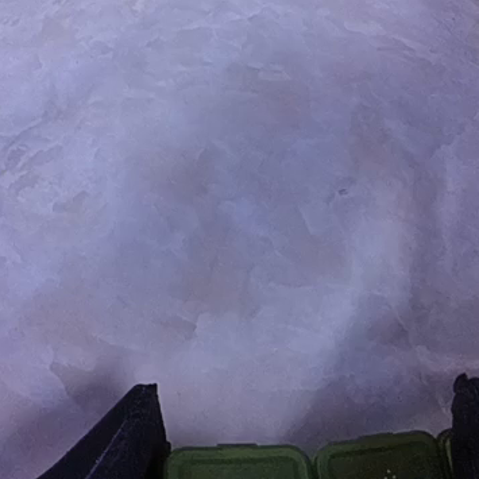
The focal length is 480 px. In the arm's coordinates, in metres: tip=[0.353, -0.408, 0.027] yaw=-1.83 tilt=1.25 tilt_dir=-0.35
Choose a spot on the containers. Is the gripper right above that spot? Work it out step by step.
Containers: at (240, 471)
Spot straight below the gripper: (290, 427)
Offset right in the picture ~ -0.014 m
Offset up in the picture ~ -0.016 m
Picture right, in the arm's axes = (cos(yaw), sin(yaw)) = (cos(-1.83), sin(-1.83)) = (-0.256, -0.967)
Picture up, in the arm's axes = (-sin(yaw), cos(yaw)) = (0.967, -0.256)
Move = offset right * picture right + offset up * picture up = -0.014 * (-0.256, -0.967) + (-0.016) * (0.967, -0.256) = (-0.012, 0.018) m
Goal = tip + move = (0.353, -0.408) + (-0.012, 0.018) = (0.341, -0.390) m
Length of the move = sqrt((-0.012)**2 + 0.018**2) = 0.022 m
Lined up (within 0.02 m)? 0.022 >= 0.02, so no
